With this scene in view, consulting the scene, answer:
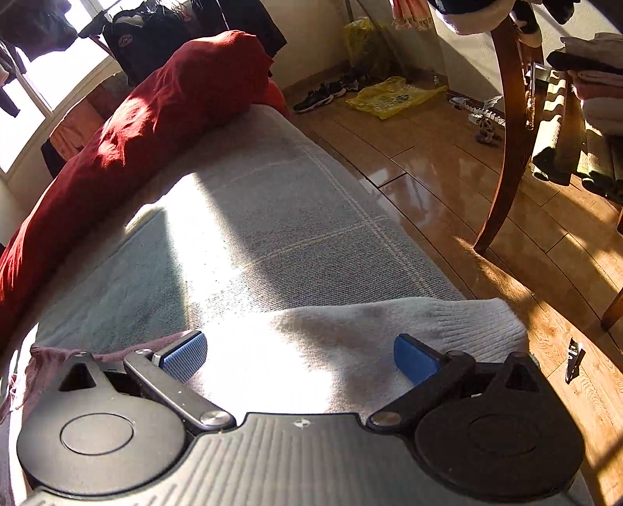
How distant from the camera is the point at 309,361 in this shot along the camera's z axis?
150mm

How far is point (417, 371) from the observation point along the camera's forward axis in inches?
4.10

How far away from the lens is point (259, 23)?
1152mm

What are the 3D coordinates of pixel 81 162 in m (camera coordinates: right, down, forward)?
(-0.476, -0.227, 0.465)

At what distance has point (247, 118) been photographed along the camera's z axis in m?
0.459

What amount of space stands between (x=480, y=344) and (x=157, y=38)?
60.03 inches

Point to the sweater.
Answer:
(409,331)

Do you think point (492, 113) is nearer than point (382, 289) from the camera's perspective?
No

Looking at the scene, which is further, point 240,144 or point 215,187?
point 240,144

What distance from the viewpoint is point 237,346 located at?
6.63 inches

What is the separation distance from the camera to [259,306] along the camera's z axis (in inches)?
7.46

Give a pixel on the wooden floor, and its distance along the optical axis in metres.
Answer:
(447, 164), 0.935 metres

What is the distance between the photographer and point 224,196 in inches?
11.75

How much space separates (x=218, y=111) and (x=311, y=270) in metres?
0.404

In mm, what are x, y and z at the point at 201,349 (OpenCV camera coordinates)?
(-45, 37, 122)

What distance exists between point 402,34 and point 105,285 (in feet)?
5.706

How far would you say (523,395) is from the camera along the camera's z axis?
5.3 centimetres

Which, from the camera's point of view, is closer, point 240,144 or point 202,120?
point 240,144

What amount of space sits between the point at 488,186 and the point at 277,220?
888 mm
